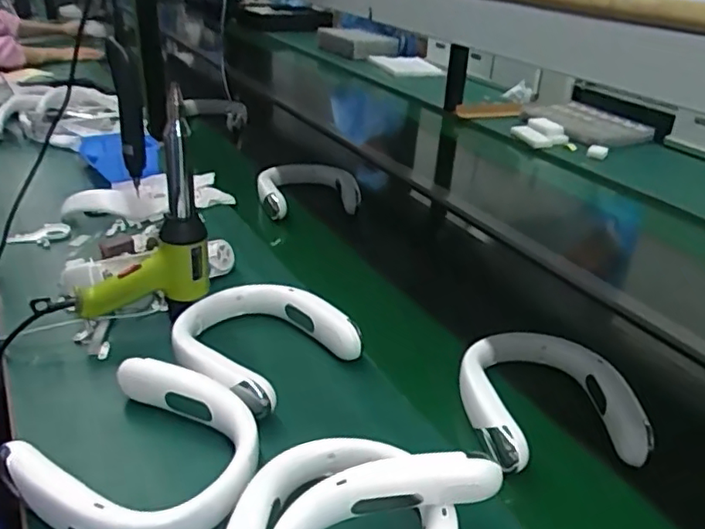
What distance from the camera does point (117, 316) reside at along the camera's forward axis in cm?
81.3

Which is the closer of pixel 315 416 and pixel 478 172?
pixel 315 416

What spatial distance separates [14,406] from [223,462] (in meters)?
0.252

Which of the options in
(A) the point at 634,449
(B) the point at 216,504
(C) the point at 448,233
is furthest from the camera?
(C) the point at 448,233

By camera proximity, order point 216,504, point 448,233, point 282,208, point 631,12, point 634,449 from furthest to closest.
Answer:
point 448,233
point 282,208
point 634,449
point 216,504
point 631,12

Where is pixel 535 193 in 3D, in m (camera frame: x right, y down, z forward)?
(0.648, -0.251, 2.113)

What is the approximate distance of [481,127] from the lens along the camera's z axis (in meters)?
1.768

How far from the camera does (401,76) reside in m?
2.344

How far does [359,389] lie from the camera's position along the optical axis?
76.7cm

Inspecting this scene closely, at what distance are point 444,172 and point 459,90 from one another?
1.114 ft

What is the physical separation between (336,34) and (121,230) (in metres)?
1.851

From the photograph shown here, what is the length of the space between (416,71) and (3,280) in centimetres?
180.4

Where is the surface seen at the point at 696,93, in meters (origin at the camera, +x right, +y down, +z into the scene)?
(0.958, -0.478, 1.645)

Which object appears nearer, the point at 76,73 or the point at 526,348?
the point at 526,348

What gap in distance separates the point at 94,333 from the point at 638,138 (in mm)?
1547

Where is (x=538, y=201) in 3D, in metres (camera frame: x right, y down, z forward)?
(0.677, -0.229, 2.169)

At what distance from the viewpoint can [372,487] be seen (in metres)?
0.492

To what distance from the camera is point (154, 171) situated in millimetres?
1237

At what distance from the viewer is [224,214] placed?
1.123m

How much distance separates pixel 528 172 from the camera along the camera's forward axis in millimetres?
1994

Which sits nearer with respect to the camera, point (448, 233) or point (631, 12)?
point (631, 12)

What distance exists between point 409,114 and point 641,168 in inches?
45.93

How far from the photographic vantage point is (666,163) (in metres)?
1.581
